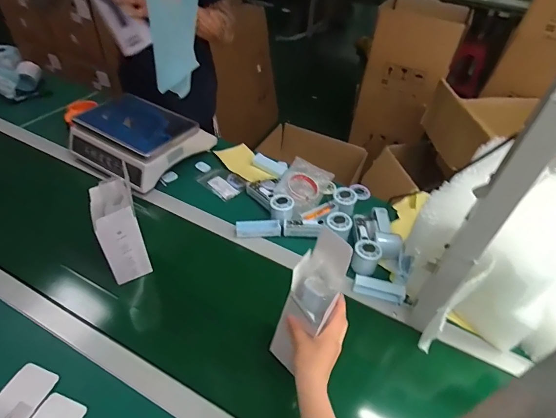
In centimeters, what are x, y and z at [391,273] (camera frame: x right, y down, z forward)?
(25.1, 14.2, 78.6)

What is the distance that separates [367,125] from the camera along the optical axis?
77.35 inches

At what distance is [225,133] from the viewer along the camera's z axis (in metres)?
2.29

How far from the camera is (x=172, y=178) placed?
37.47 inches

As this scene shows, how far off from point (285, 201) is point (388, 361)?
43.1 cm

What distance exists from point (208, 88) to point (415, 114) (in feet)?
3.72

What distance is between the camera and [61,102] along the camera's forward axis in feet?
4.18

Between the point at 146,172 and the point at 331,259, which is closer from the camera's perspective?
the point at 331,259

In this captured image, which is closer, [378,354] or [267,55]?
[378,354]

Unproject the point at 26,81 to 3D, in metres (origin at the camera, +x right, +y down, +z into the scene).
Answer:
(-0.861, -0.435, 1.216)

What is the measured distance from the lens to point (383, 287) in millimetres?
733

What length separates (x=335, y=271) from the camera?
0.51m

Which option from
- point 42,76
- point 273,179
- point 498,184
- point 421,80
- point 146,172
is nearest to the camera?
point 498,184

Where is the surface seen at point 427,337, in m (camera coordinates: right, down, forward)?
(0.275, 0.235, 0.651)

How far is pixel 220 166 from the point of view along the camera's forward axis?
1024mm

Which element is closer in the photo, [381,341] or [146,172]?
[381,341]

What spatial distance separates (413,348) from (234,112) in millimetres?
1833

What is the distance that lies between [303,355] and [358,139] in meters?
1.70

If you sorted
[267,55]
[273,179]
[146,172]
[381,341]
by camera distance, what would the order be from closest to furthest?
[381,341] < [146,172] < [273,179] < [267,55]

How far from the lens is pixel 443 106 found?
1457 millimetres

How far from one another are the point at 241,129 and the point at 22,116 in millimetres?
1372

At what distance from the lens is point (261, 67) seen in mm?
2162

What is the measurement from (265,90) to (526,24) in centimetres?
140.4
